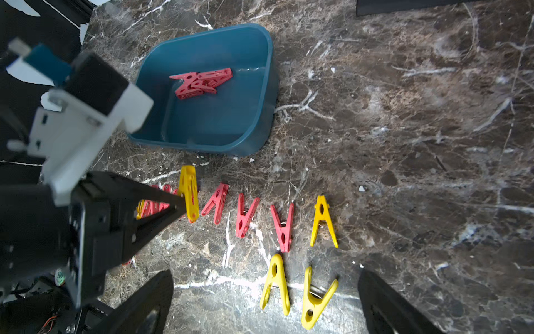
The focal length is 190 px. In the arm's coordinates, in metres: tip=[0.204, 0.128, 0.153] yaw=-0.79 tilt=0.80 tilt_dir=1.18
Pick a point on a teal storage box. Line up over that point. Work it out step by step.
Teal storage box: at (267, 86)
Spot straight below the gripper: (310, 248)
Error right in the picture ~ -0.030 m
Error up in the picture ~ 0.174 m
Picture right, in the arm's axes = (cos(yaw), sin(yaw)) = (cos(-0.79), sin(-0.79)) = (0.704, -0.710)
Picture up, in the arm's axes = (-sin(yaw), cos(yaw)) = (0.710, 0.704)
Move = error right * picture right + error up * picture up = -0.030 * (0.704, -0.710) + 0.174 * (0.710, 0.704) = (0.102, 0.144) m
New position = tip + move = (0.204, 0.128) + (0.102, 0.144) = (0.306, 0.272) m
Distance to move = sqrt(0.102**2 + 0.144**2) = 0.176 m
Lined up before the move (within 0.02 m)? 0.176 >= 0.02, so no
